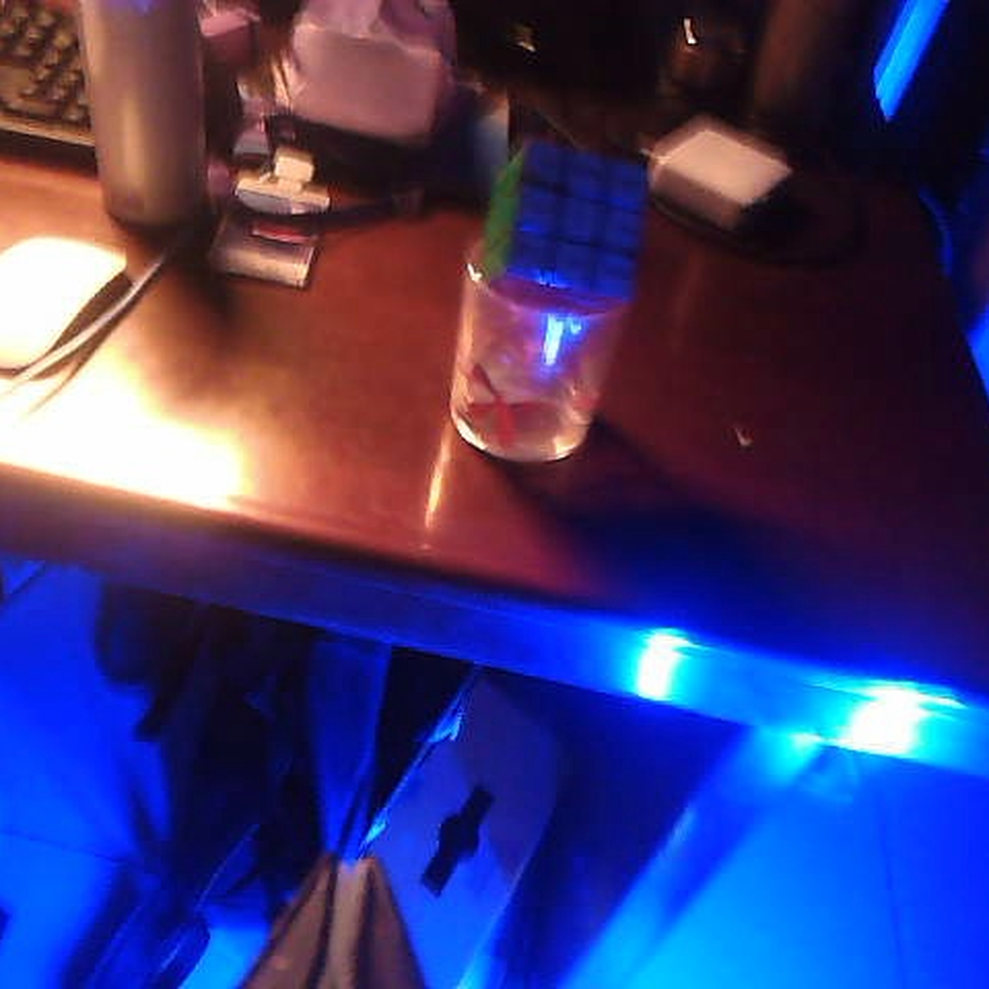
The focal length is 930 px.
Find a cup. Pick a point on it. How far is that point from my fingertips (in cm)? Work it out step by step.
Where the fingertips would meet: at (350, 872), depth ≈ 9.5 cm
Cup: at (536, 345), depth ≈ 43.1 cm
Ahead = object depth - fingertip depth = 43.1 - 9.5 = 33.6 cm
Right of the fingertips ≈ 5.3 cm
Down from the fingertips ≈ -10.8 cm
Straight-line distance = √(ahead² + right² + down²) = √(33.6² + 5.3² + (-10.8)²) = 35.7 cm
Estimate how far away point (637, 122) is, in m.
0.782
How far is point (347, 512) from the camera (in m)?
0.443
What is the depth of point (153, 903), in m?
1.036
